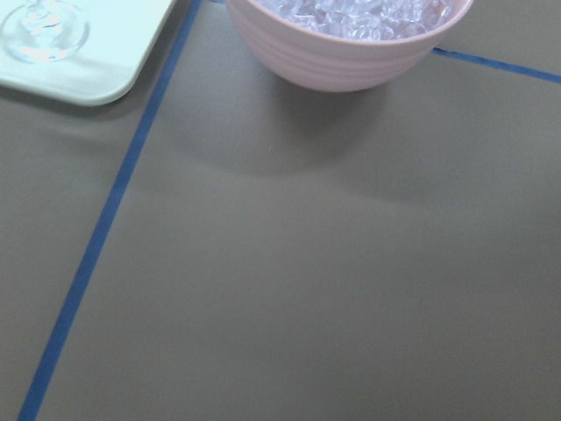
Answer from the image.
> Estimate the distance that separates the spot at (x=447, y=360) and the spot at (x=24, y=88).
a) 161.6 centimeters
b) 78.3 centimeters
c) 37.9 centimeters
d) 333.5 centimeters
c
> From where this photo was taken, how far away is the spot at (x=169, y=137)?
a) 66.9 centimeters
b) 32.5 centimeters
b
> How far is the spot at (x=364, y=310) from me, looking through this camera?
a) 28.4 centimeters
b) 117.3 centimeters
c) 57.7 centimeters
a
